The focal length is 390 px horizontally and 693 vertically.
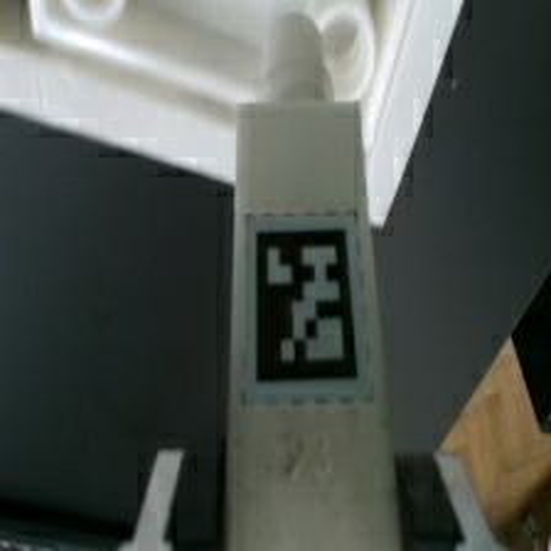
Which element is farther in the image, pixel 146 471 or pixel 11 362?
pixel 146 471

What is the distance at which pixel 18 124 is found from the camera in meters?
0.228

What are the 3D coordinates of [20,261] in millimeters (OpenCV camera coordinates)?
(-182, -4, 274)

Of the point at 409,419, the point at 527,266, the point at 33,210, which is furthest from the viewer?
the point at 409,419

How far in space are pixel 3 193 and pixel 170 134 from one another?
13.2 centimetres

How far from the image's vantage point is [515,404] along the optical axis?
177.2 cm

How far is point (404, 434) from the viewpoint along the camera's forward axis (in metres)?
0.382

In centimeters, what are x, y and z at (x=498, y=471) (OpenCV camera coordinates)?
(112.1, 57.7, 199.9)

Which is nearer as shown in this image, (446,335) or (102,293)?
(102,293)

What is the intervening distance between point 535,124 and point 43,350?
1.199 ft

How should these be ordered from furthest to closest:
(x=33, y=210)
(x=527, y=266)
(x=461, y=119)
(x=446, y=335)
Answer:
(x=446, y=335)
(x=527, y=266)
(x=33, y=210)
(x=461, y=119)

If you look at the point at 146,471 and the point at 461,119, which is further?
the point at 146,471

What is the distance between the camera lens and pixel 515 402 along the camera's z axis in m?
1.760

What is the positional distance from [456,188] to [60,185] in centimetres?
25.5

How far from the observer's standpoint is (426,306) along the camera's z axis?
304mm

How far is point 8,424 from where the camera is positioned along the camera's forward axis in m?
0.358

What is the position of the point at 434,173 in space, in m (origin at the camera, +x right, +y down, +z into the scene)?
(0.099, -0.035, 0.250)

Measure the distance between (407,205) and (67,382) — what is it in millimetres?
287

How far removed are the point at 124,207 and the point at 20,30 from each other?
0.086 m

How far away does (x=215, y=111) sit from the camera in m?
0.195

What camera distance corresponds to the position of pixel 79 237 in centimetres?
26.6

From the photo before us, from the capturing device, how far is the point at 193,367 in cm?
32.9

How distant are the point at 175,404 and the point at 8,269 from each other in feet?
0.465
